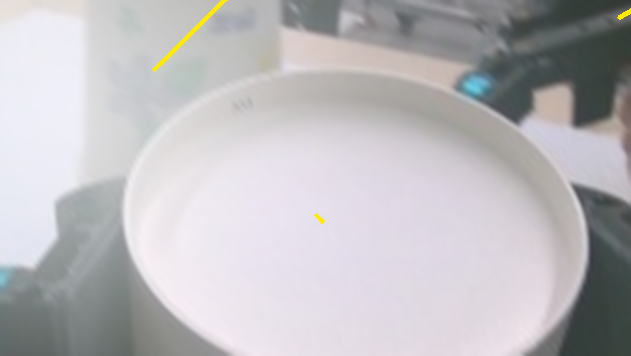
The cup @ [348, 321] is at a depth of 7.8 centimetres.
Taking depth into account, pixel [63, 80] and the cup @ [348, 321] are 47.6 centimetres apart.
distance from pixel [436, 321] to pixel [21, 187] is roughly 35.7 centimetres
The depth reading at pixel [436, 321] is 7.9 centimetres.
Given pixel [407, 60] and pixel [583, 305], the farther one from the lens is pixel [407, 60].
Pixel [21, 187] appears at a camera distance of 38.8 centimetres.
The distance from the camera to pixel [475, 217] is 9.0 centimetres.
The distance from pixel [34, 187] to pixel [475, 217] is 34.8 centimetres.
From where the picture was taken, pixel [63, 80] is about 50.7 centimetres away.
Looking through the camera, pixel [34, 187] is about 38.9 centimetres away.
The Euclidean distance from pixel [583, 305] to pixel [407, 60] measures 55.4 centimetres.
